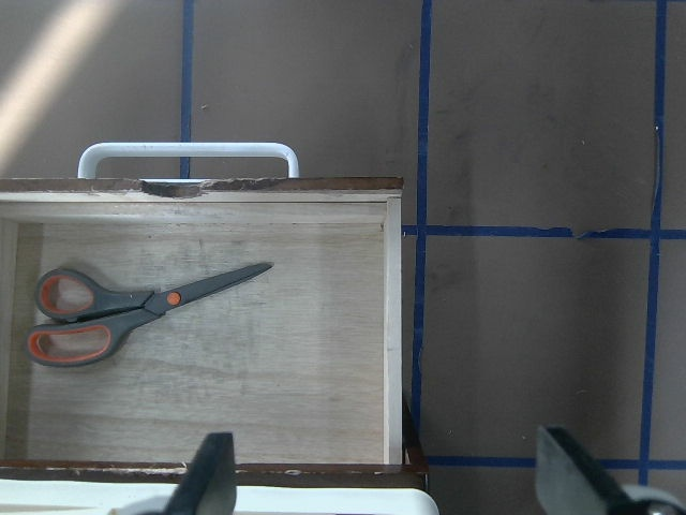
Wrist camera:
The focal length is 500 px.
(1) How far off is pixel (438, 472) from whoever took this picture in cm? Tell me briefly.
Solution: I'd say 50.7 cm.
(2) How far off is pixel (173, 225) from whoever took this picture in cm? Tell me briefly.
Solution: I'd say 40.1 cm.
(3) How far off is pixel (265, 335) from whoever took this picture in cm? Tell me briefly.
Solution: I'd say 39.1 cm.
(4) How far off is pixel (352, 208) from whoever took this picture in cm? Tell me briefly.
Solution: I'd say 36.0 cm.
